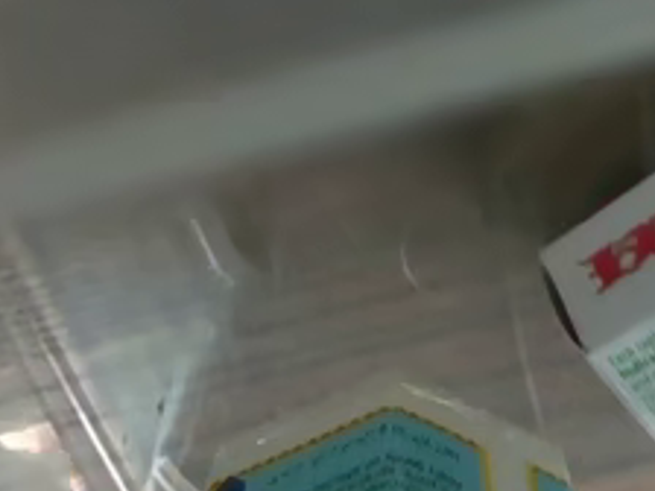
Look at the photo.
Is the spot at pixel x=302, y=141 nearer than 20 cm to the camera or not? yes
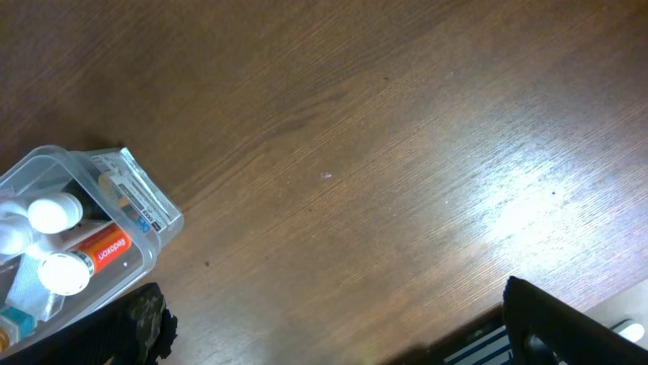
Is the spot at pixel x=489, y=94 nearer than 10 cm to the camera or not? no
